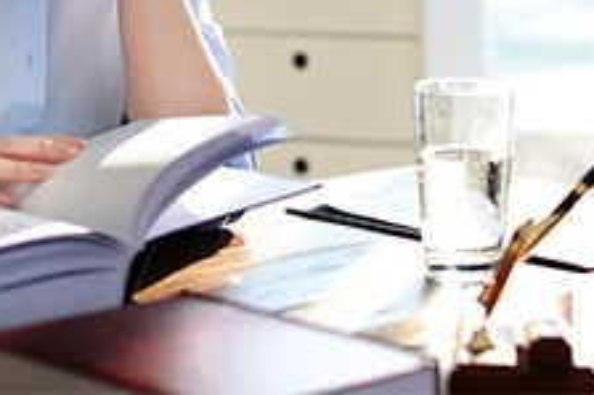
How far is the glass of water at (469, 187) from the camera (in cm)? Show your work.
Edges: (463, 77), (463, 273)
Real size ≈ 12.6 cm
Size in the image = 273 − 77 = 196 px
Focal length ≈ 3060 px
Distance from the camera = focal length × real size / size in the image = 3060 × 12.6 / 196 = 196.7 cm
